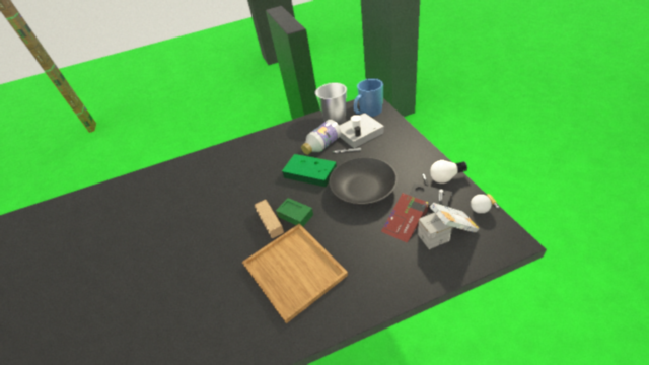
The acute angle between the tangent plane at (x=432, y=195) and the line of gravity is 90 degrees.
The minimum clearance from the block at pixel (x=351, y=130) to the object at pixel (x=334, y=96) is 0.020 metres.
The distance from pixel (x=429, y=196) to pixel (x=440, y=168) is 0.069 metres.
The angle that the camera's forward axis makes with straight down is 47 degrees.
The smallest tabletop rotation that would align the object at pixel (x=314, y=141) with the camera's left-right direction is 47 degrees.
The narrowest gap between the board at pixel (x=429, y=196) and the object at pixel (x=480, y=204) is 0.045 metres.
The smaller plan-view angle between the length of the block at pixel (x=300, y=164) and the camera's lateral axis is 24 degrees.
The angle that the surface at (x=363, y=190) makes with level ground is 0 degrees.
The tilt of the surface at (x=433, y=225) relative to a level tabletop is 1 degree.
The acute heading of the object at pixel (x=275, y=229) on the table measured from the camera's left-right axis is 61 degrees.
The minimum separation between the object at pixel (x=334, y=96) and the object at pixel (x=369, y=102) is 0.023 metres.
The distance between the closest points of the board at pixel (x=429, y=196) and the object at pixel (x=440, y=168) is 0.019 metres.
